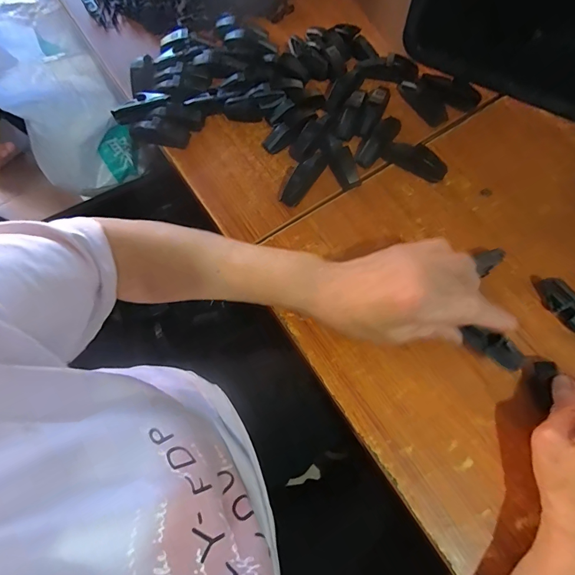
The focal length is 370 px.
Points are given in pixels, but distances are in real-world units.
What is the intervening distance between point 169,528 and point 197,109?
0.417 m

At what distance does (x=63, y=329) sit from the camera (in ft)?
0.837

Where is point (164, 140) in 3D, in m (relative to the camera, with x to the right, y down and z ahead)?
(-0.144, -0.172, 0.428)

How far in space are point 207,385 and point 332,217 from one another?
235 millimetres

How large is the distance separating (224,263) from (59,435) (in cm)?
16.2

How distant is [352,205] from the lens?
40.1 cm

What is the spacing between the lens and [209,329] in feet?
2.223

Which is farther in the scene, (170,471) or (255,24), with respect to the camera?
(255,24)

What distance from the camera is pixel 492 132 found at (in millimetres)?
431

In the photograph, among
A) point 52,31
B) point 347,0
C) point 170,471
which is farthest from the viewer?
point 52,31

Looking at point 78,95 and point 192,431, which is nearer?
point 192,431

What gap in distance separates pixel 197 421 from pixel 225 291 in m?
0.117

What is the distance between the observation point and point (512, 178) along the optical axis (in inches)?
16.11

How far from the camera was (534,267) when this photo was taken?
0.370 m

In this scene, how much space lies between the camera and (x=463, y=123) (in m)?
0.435

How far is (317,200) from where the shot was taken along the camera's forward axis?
403 millimetres

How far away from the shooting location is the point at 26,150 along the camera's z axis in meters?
1.183

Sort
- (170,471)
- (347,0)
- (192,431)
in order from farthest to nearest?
1. (347,0)
2. (192,431)
3. (170,471)

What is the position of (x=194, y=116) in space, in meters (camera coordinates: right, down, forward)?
(-0.110, -0.201, 0.433)

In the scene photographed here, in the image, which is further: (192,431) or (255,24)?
(255,24)

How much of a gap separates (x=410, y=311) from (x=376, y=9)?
54.5 cm

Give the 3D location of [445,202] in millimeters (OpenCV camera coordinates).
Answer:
(172, -92, 398)

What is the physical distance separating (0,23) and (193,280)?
2.255 ft
